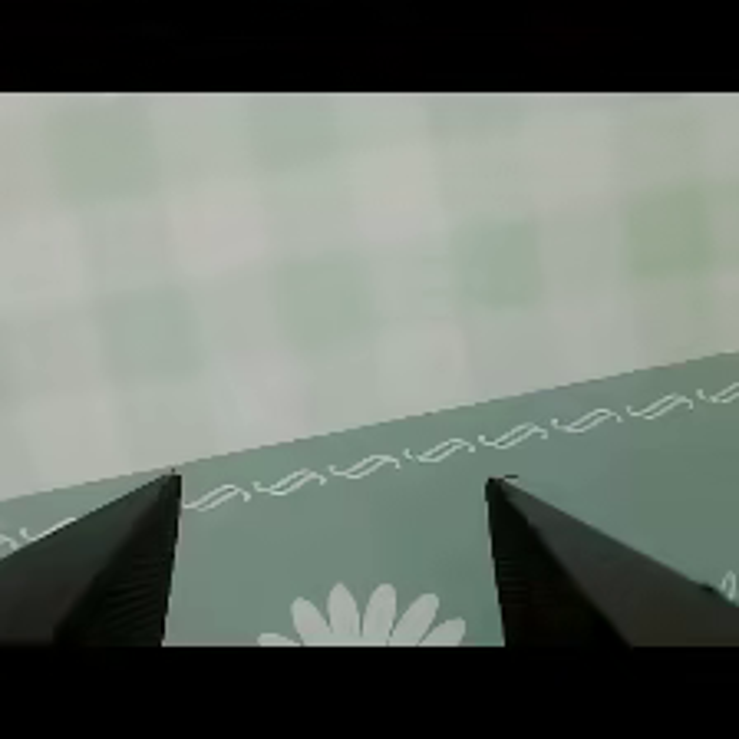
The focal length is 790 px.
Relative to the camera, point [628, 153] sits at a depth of 349 millimetres.
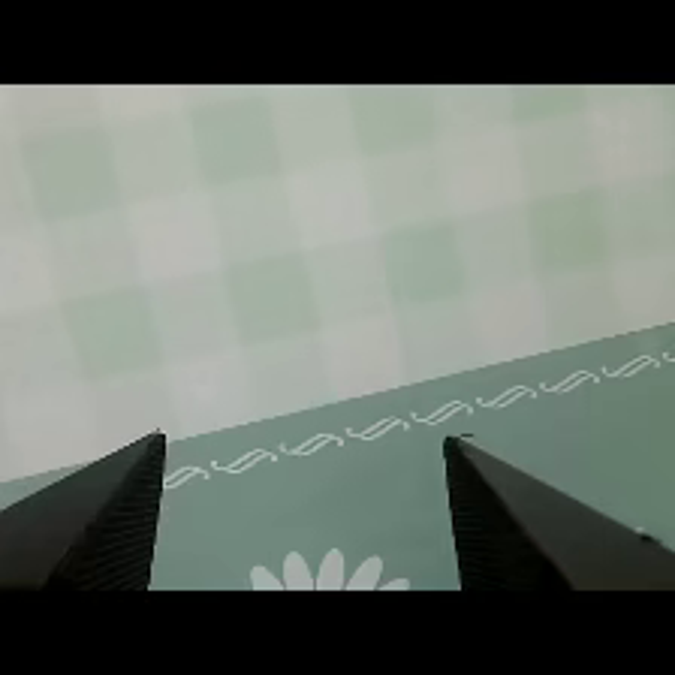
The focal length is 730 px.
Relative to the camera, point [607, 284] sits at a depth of 378 millimetres.
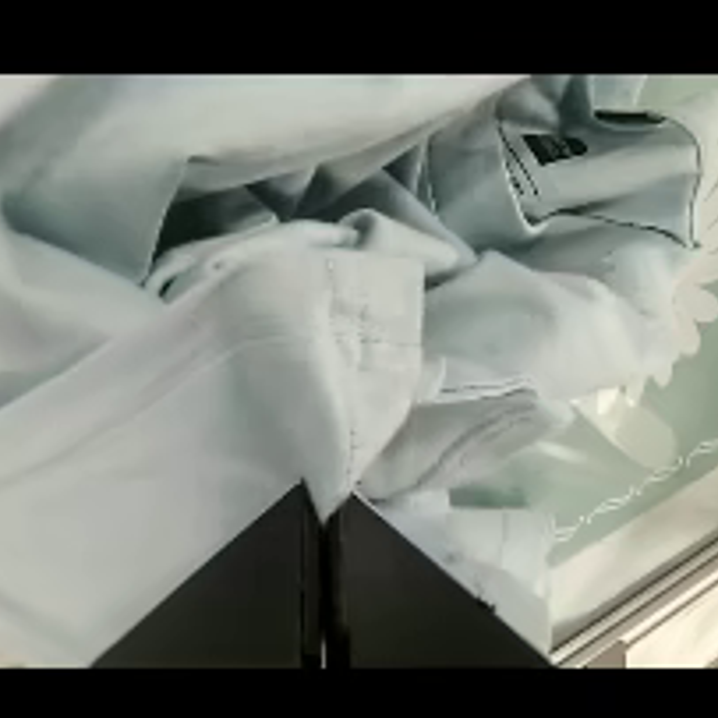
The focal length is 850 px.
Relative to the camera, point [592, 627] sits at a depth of 449 millimetres.
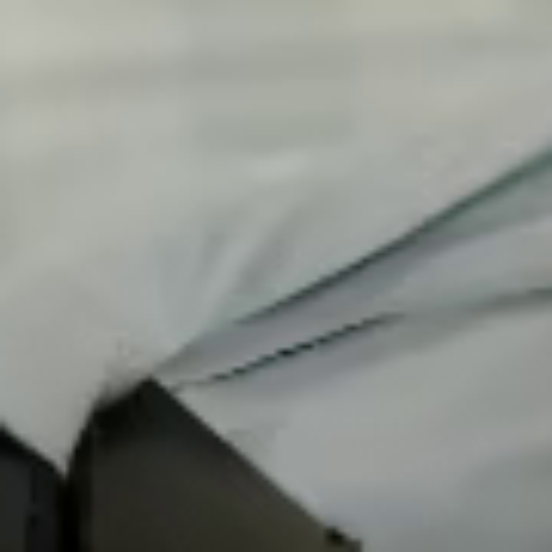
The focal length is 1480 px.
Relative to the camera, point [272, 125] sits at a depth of 324 millimetres.
